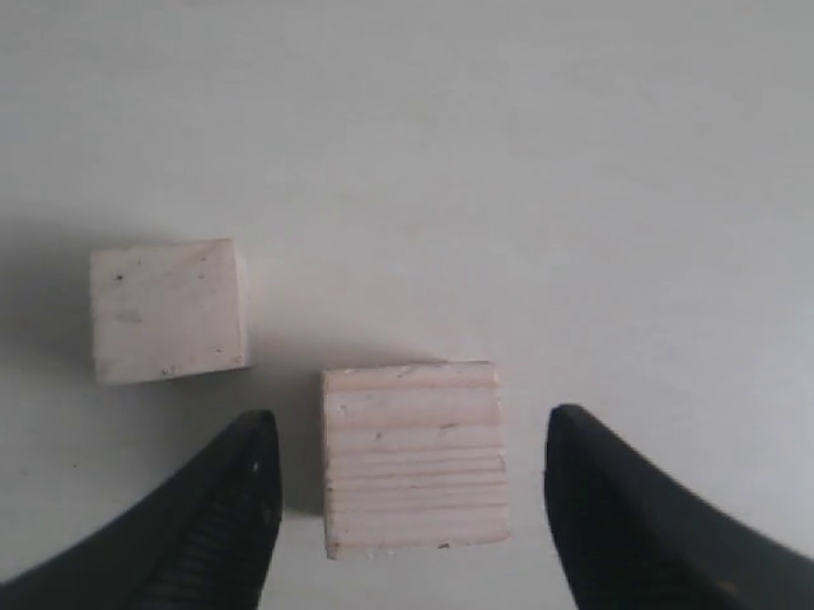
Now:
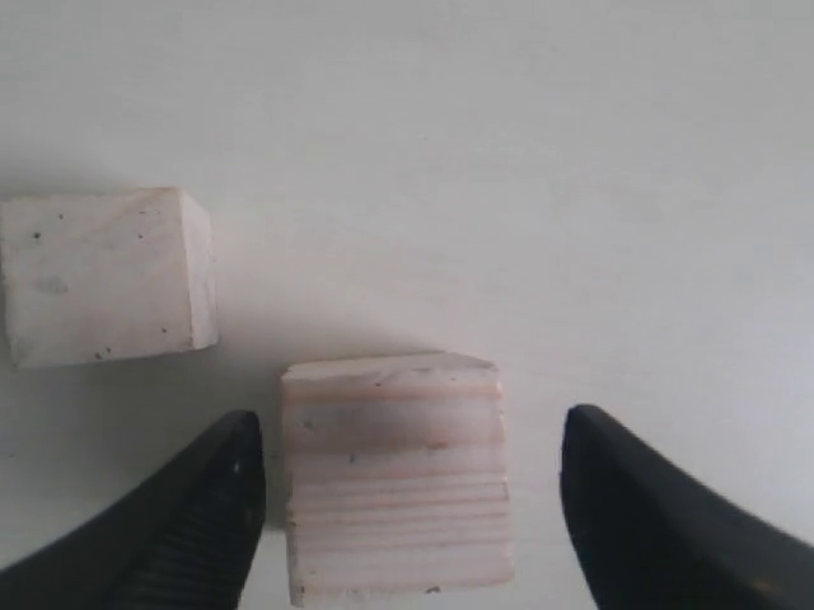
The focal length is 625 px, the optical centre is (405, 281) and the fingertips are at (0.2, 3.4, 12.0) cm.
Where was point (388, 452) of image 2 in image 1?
[408, 430]
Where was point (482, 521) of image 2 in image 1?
[484, 488]
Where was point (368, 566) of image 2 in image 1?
[390, 525]
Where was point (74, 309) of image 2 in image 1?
[147, 335]
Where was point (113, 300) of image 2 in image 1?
[178, 328]
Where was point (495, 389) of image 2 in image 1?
[493, 380]
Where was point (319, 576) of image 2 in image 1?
[351, 534]
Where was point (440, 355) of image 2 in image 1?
[444, 362]
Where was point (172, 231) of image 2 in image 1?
[227, 273]
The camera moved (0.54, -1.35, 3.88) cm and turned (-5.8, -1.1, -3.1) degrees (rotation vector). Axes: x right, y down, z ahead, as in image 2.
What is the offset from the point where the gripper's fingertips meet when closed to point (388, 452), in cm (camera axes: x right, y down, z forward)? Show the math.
Same point in image 1: (408, 430)
Lens distortion: small
With the camera's turn undone = (408, 430) rotated by (5.8, 1.1, 3.1) degrees = (414, 365)
Disparity in y = 365 − 452 = -87 px
Pixels from centre = 365 − 281 = 84 px
Depth = (focal length × move down − pixels from centre × move ahead) ÷ disparity = (625 × (-1.35) − 84 × 3.88) ÷ (-87) = (-843.75 − 325.92) ÷ (-87) = -1169.67 ÷ (-87) = 13.4 cm
Right of the camera = (x − centre x) × depth ÷ focal length = (388 − 405) × 13.4 ÷ 625 = -0.4 cm
Down from the camera = (y − centre y) × depth ÷ focal length = (452 − 281) × 13.4 ÷ 625 = 3.7 cm
From the fingertips = (right, down, depth) − fingertips = (-0.4, 3.7, 13.4) − (0.2, 3.4, 12.0) = (-0.6, 0.3, 1.4) cm
Between the fingers? maybe
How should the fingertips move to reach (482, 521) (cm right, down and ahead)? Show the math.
Same point in image 1: (484, 488)
Lens distortion: small
With the camera's turn undone = (484, 488) rotated by (5.8, 1.1, 3.1) degrees = (484, 424)
Disparity in y = 424 − 521 = -97 px
Pixels from centre = 424 − 281 = 143 px
Depth = (focal length × move down − pixels from centre × move ahead) ÷ disparity = (625 × (-1.35) − 143 × 3.88) ÷ (-97) = (-843.75 − 554.84) ÷ (-97) = -1398.59 ÷ (-97) = 14.4 cm
Right of the camera = (x − centre x) × depth ÷ focal length = (482 − 405) × 14.4 ÷ 625 = 1.8 cm
Down from the camera = (y − centre y) × depth ÷ focal length = (521 − 281) × 14.4 ÷ 625 = 5.5 cm
From the fingertips = (right, down, depth) − fingertips = (1.8, 5.5, 14.4) − (0.2, 3.4, 12.0) = (1.6, 2.1, 2.4) cm
Between the fingers? no
